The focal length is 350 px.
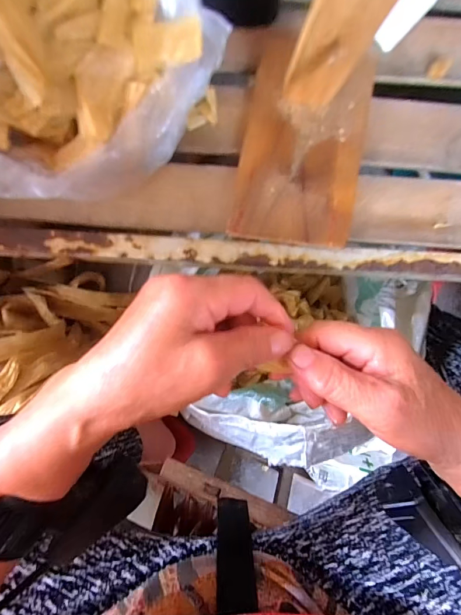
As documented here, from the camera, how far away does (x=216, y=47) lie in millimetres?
279

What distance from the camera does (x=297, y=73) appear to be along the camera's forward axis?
0.853 ft

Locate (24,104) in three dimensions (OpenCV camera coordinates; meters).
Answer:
(-0.152, -0.150, 0.259)

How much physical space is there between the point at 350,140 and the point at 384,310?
0.190m

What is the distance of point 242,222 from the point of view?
0.297m

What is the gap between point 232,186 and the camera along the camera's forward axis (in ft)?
1.000

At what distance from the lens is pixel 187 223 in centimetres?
31.0

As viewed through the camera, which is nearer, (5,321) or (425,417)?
(425,417)

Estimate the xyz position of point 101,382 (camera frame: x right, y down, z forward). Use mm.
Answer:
(-60, 35, 163)

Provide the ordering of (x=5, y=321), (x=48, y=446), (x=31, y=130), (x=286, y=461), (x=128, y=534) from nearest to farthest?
1. (x=48, y=446)
2. (x=31, y=130)
3. (x=128, y=534)
4. (x=286, y=461)
5. (x=5, y=321)

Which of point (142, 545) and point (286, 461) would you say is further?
point (286, 461)

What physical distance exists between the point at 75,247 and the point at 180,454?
42.0 centimetres

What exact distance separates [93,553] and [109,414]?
23.9 centimetres

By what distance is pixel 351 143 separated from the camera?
30.2 centimetres

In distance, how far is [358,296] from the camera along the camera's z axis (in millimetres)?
534

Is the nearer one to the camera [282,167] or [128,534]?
[282,167]

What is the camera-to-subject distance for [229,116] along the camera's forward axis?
30.9 centimetres

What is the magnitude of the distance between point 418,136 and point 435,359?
274mm

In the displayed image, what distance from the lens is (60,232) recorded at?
307 mm

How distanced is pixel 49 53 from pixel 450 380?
0.489 m

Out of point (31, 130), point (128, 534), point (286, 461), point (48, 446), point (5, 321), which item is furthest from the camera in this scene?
point (5, 321)

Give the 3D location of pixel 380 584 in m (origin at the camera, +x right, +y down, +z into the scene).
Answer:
(0.127, 0.234, 0.298)

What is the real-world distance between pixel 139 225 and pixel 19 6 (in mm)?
158
